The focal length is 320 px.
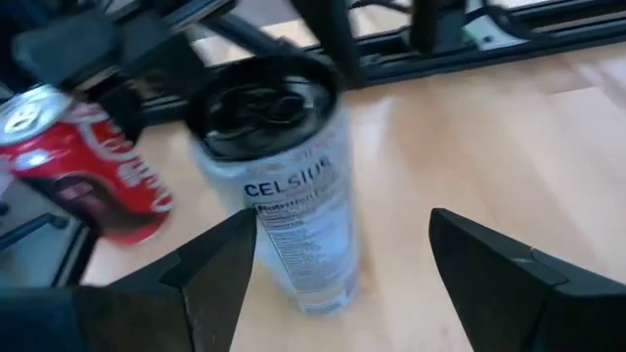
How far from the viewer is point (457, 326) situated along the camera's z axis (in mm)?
193

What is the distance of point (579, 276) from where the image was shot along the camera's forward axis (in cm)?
6.5

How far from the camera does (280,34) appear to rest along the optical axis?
0.44m

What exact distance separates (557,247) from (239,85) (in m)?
0.23

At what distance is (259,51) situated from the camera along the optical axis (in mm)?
319

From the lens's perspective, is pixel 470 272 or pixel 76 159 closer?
pixel 470 272

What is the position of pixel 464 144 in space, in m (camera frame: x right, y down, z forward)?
(0.134, -0.028, 0.280)

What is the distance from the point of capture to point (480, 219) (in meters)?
0.23

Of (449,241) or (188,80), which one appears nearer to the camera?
(449,241)

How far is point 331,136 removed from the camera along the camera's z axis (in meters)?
0.11

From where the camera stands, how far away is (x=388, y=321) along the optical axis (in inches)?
7.95

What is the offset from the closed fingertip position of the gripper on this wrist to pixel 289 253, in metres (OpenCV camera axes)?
(-0.021, 0.016, 0.033)

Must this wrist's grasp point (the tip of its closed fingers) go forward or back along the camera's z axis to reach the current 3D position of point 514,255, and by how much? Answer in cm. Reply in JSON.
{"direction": "back", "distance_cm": 3.5}

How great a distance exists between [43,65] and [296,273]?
13.0 centimetres

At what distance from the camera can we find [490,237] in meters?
0.09

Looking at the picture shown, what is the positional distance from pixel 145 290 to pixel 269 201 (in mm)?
60

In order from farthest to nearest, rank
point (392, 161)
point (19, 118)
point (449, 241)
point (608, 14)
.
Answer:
point (608, 14), point (392, 161), point (19, 118), point (449, 241)

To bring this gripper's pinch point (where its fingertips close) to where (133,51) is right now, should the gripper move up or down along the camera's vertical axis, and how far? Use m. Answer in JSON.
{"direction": "up", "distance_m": 0.066}

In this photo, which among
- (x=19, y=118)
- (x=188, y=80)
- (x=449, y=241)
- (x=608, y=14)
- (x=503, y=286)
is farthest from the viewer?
(x=608, y=14)

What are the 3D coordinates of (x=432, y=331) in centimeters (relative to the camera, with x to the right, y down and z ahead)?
(7.4, 9.5, 19.4)

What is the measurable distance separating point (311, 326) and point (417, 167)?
6.04 inches

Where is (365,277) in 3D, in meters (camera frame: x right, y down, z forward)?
(0.037, 0.071, 0.222)

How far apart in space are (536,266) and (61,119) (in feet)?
0.78

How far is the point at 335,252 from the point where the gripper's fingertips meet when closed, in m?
0.05

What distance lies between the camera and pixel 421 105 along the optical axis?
321mm

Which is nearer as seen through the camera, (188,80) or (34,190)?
(188,80)

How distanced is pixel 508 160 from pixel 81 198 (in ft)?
1.06
